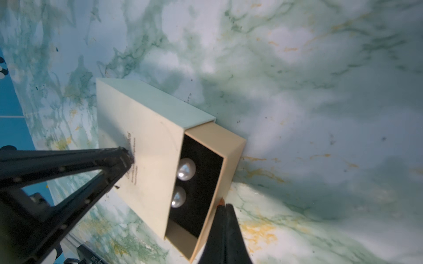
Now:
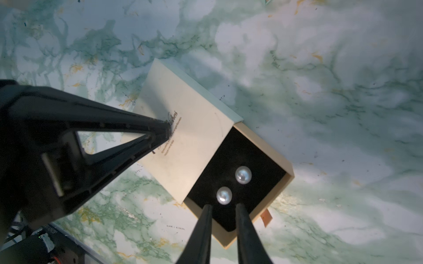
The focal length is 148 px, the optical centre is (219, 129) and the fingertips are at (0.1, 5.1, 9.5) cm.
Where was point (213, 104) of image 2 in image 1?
[157, 112]
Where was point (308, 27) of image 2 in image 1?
out of view
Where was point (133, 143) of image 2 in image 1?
[89, 182]
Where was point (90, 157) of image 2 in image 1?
[49, 211]
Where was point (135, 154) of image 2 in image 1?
[89, 197]
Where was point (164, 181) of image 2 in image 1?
[143, 215]
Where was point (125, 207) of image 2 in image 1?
[141, 238]
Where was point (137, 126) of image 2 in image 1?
[76, 165]
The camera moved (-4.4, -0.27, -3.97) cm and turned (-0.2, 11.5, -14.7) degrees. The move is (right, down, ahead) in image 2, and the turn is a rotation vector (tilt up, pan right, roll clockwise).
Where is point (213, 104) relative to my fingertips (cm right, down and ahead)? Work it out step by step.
Same point in image 1: (157, 112)
Lens distortion: small
Without the rotation = (157, 112) rotated by (0.2, -11.5, 14.7) degrees = (126, 89)
Parallax in x = 126 − 213 = -87 px
Pixels from centre = 126 − 219 = -93 px
Depth = (focal length × move right − pixels from centre × move ahead) / parallax = (148 × (-4.4) − (-93) × (-3.97)) / (-87) = (-651.2 − 369.21) / (-87) = -1020.41 / (-87) = 11.7 cm
Right of the camera = (x − centre x) × depth / focal length = (213 − 219) × 11.7 / 148 = -0.5 cm
Down from the camera = (y − centre y) × depth / focal length = (104 − 129) × 11.7 / 148 = -2.0 cm
From the fingertips = (right, down, depth) − fingertips = (-0.5, -2.0, 11.7) − (0.1, 5.1, 9.5) = (-0.6, -7.1, 2.2) cm
Is that point where the fingertips would close? no
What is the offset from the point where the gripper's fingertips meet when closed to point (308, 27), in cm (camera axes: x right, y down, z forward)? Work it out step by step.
Same point in image 1: out of view, so can't triangulate
Estimated depth ≈ 12.4 cm
Right of the camera ≈ 7.4 cm
Down from the camera ≈ -8.0 cm
From the fingertips = (right, down, depth) − fingertips = (7.4, -8.0, 12.4) − (0.1, 5.1, 9.5) = (7.3, -13.1, 2.9) cm
Is that point where the fingertips would close? no
